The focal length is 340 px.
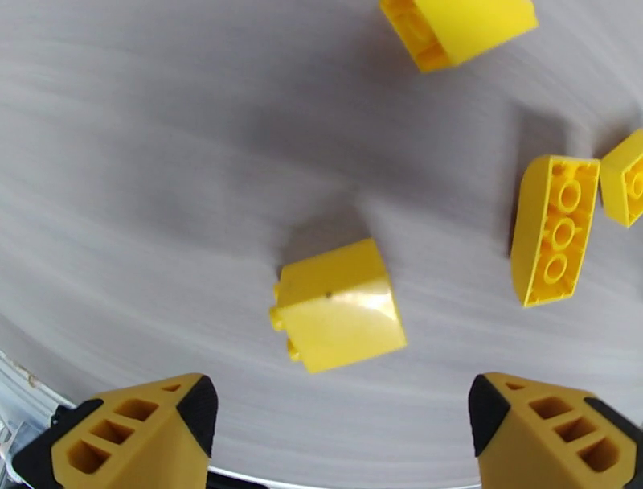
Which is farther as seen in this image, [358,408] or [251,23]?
[358,408]

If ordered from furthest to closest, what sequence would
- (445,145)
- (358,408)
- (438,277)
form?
(358,408) > (438,277) > (445,145)

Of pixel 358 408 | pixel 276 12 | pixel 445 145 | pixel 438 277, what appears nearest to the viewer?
pixel 276 12

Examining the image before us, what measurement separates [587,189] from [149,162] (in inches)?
7.07

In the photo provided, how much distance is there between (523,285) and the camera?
0.409 ft

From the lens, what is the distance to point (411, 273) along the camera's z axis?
0.461ft

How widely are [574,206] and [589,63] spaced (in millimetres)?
77

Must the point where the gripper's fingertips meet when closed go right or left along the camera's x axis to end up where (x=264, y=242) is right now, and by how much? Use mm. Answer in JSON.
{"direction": "left", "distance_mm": 28}

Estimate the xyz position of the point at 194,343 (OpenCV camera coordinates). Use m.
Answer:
(-0.067, 0.051, 0.148)

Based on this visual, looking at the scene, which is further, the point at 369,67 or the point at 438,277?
the point at 438,277

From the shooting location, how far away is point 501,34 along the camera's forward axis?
0.077 m

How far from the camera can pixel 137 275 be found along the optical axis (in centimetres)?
13.3

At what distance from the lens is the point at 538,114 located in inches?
4.60

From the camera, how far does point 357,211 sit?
129 millimetres

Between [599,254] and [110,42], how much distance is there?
0.870 feet

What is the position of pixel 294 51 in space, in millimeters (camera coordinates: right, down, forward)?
(-13, -65, 105)

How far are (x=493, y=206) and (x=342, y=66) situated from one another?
0.083 metres

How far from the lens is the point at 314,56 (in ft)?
0.349

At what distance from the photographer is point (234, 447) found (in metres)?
0.182

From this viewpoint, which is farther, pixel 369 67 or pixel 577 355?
pixel 577 355

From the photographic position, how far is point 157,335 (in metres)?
0.146

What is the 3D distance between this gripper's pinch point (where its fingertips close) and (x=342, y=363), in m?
0.027

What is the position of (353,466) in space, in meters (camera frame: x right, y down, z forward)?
(0.015, 0.162, 0.197)

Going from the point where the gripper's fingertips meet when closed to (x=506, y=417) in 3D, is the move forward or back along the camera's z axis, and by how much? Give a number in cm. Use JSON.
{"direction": "back", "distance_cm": 2.3}

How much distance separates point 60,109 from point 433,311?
196mm

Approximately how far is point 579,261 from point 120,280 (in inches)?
8.25

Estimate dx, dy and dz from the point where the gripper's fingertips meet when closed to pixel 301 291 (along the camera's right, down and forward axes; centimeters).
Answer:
(-1.2, -3.0, 2.3)
